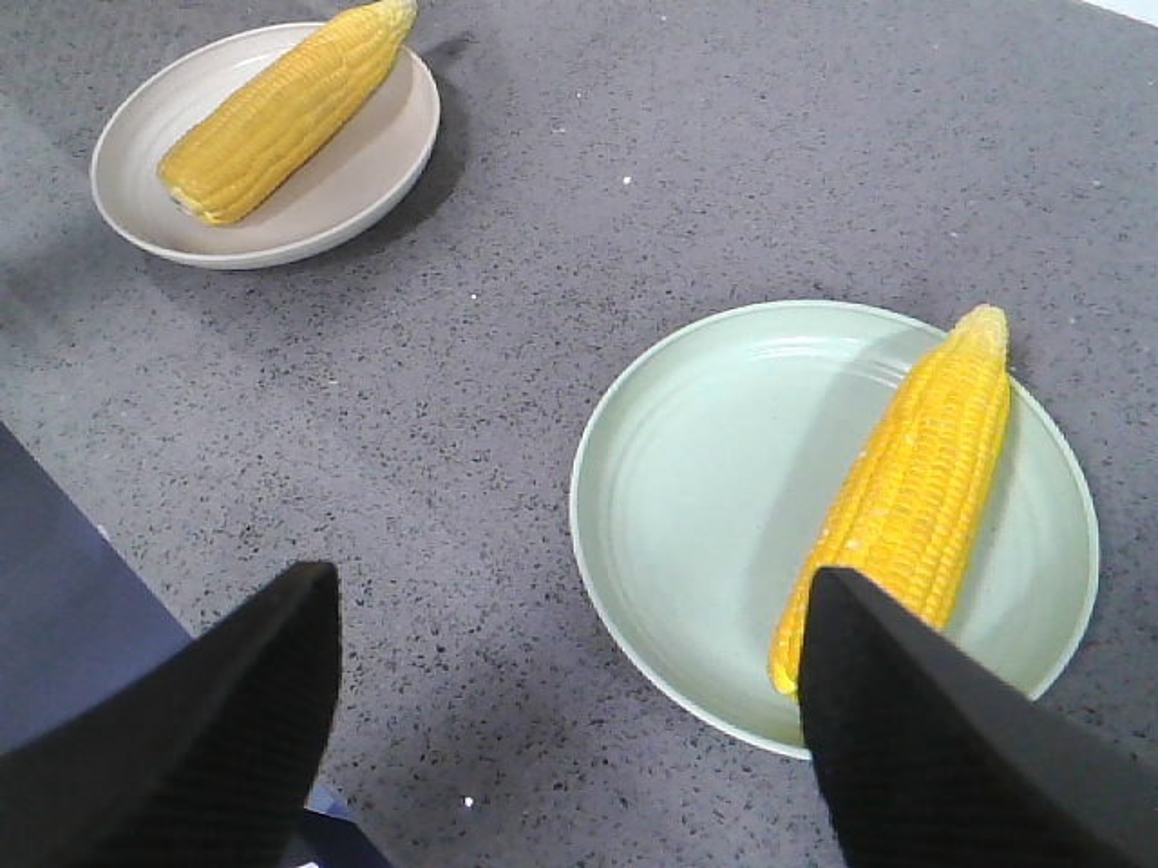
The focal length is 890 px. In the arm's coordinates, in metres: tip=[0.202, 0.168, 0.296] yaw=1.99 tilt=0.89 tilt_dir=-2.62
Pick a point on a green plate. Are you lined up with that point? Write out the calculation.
Green plate: at (688, 471)
Where the gripper would land, going straight down: (641, 808)
Error right in the image ≈ 0.022 m
Error up in the image ≈ 0.129 m
Image right, in the arm's axes = (cos(yaw), sin(yaw)) = (cos(1.99), sin(1.99)) = (-0.407, 0.913)
Image up, in the arm's axes = (-sin(yaw), cos(yaw)) = (-0.913, -0.407)
Move = error right * image right + error up * image up = 0.022 * (-0.407, 0.913) + 0.129 * (-0.913, -0.407) = (-0.127, -0.032) m
Target = tip + move = (0.202, 0.168) + (-0.127, -0.032) = (0.075, 0.136) m
Distance to move = sqrt((-0.127)^2 + (-0.032)^2) = 0.131 m
Lined up (within 0.02 m)? 0.131 >= 0.02, so no
